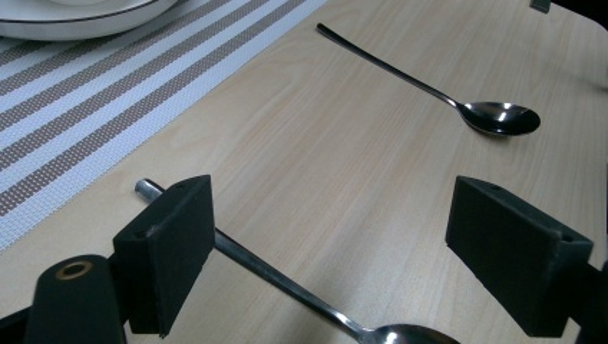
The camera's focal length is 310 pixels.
Query: Tell me: point (565, 23) or point (565, 78), which is nearer the camera?
Result: Point (565, 78)
Query: Tell me: point (82, 234) or point (152, 303), which is nearer the camera?
Result: Point (152, 303)
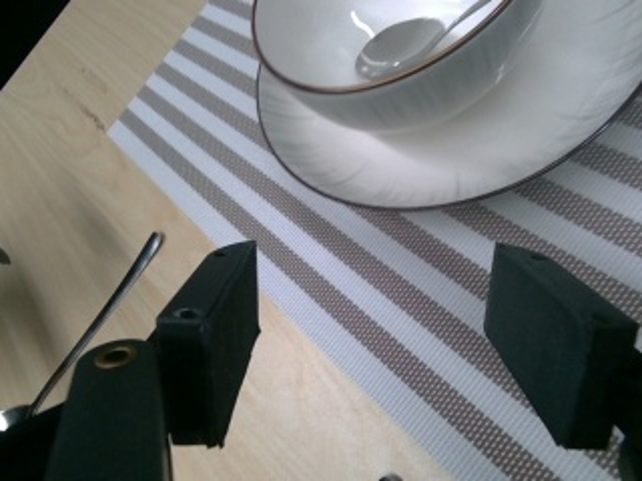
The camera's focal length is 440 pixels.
Query: Tell me: point (552, 327) or point (454, 391), which is nearer the camera?
Result: Point (552, 327)
Query: Tell me: point (600, 205) or point (17, 153), which is nearer the camera?
Result: Point (600, 205)
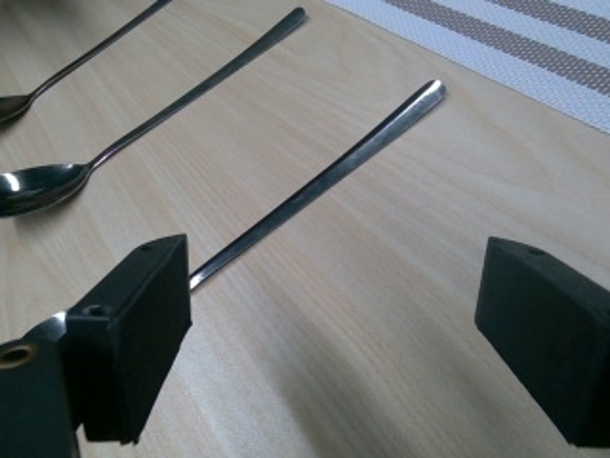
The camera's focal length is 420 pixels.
Query: Tell me: point (332, 62) or point (485, 182), which is nearer the camera?
Result: Point (485, 182)
